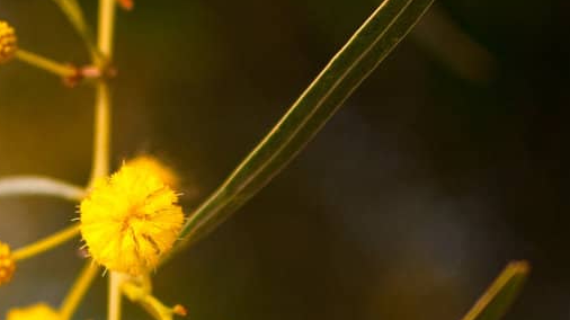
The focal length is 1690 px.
The fluffy yellow flower ball near [132, 219] is approximately 0.012m in width.
The fluffy yellow flower ball near [132, 219] lies at a distance from the green leaf near [373, 30] of about 0.030m.
